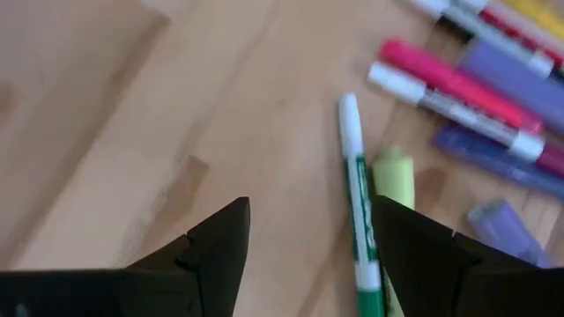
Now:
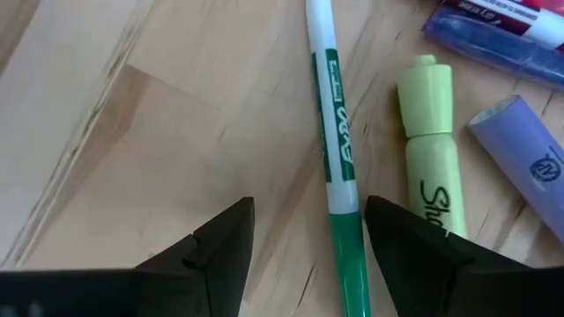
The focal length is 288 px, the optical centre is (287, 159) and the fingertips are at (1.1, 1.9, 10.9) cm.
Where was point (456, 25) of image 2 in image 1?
[457, 139]
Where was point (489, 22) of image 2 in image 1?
[482, 138]
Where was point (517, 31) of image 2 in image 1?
[504, 146]
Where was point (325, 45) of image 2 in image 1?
[355, 153]
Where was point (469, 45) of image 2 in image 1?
[468, 155]
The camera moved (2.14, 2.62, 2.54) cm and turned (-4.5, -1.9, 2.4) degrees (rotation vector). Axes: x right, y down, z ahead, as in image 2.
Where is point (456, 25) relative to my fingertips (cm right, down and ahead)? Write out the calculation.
Same point in image 1: (457, 139)
Lens distortion: small
Without the rotation = (457, 139) rotated by (4.5, 1.9, -2.4) degrees = (470, 108)
Shift in y = 108 - 25 = 83 px
Pixels from centre = 108 - 159 = -51 px
Depth = (focal length * move down - pixels from centre * move ahead) / shift = (288 * 2.62 - (-51) * 2.54) / 83 = (754.56 - (-129.54)) / 83 = 884.1 / 83 = 10.7 cm
Right of the camera = (x - centre x) * depth / focal length = (456 - 287) * 10.7 / 288 = 6.3 cm
Down from the camera = (y - centre y) * depth / focal length = (25 - 159) * 10.7 / 288 = -5.0 cm
From the fingertips = (right, down, depth) - fingertips = (6.3, -5.0, 10.7) - (1.1, 1.9, 10.9) = (5.2, -6.9, -0.2) cm
Between the fingers? no
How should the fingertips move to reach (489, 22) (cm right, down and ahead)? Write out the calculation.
Same point in image 1: (482, 138)
Lens distortion: small
Without the rotation = (482, 138) rotated by (4.5, 1.9, -2.4) degrees = (497, 106)
Shift in y = 106 - 22 = 84 px
Pixels from centre = 106 - 159 = -53 px
Depth = (focal length * move down - pixels from centre * move ahead) / shift = (288 * 2.62 - (-53) * 2.54) / 84 = (754.56 - (-134.62)) / 84 = 889.18 / 84 = 10.6 cm
Right of the camera = (x - centre x) * depth / focal length = (489 - 287) * 10.6 / 288 = 7.4 cm
Down from the camera = (y - centre y) * depth / focal length = (22 - 159) * 10.6 / 288 = -5.0 cm
From the fingertips = (right, down, depth) - fingertips = (7.4, -5.0, 10.6) - (1.1, 1.9, 10.9) = (6.3, -6.9, -0.3) cm
Between the fingers? no
